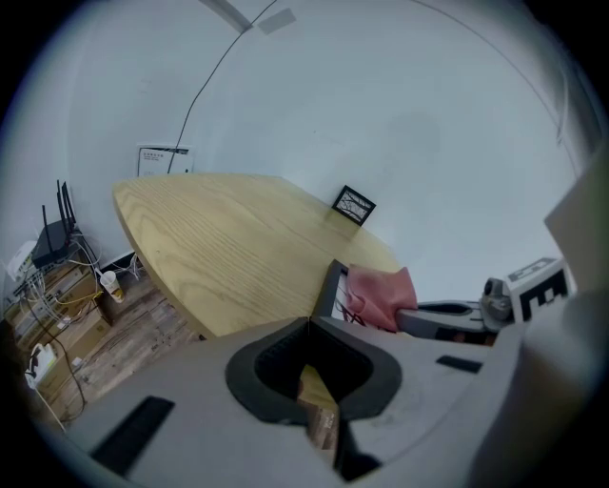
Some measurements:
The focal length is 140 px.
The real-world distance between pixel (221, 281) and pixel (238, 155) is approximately 76.8 cm.
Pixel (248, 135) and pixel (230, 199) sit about 58.4 cm from each other.
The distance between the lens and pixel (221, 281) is 11.8 cm.
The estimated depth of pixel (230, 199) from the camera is 24.4 cm.
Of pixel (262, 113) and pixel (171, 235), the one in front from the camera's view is pixel (171, 235).
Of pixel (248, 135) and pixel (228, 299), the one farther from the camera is pixel (248, 135).
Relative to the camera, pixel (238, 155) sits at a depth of 64.1 cm.
